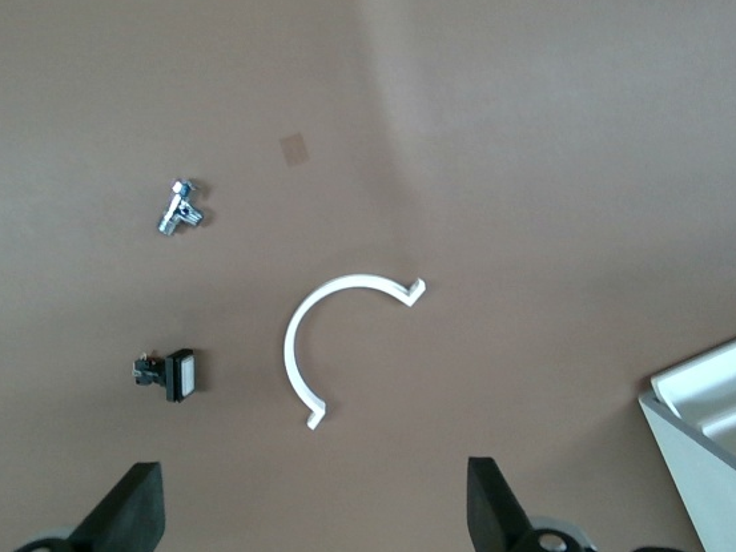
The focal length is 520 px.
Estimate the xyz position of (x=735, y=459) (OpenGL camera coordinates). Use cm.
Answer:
(30.9, -15.5, -44.2)

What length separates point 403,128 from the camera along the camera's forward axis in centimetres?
53.0

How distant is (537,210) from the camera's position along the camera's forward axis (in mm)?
547

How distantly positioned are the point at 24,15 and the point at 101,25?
0.254 feet

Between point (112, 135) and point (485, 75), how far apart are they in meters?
0.387

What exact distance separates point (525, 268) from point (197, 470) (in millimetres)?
431

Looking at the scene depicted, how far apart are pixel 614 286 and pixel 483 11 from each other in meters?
0.317

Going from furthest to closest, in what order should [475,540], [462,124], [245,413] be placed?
[245,413]
[462,124]
[475,540]

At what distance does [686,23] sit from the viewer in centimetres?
52.2

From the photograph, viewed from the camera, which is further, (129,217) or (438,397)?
(438,397)

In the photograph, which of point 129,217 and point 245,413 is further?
point 245,413

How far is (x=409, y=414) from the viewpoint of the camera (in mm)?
579

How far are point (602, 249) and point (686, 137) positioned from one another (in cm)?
14.0

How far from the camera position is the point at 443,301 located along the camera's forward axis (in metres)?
0.560

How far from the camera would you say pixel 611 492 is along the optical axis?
1.973 ft

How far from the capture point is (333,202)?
0.539 m

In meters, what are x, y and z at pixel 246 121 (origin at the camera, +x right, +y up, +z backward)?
(-0.124, 0.158, -0.523)

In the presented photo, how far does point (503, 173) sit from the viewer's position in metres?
0.540

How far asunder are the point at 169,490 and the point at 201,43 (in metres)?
0.491

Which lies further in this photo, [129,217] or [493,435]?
[493,435]

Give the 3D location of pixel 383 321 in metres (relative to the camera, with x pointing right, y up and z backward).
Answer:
(0.017, -0.049, -0.561)

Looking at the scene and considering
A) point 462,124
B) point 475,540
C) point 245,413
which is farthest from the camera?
point 245,413

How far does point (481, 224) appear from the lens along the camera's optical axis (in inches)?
21.57
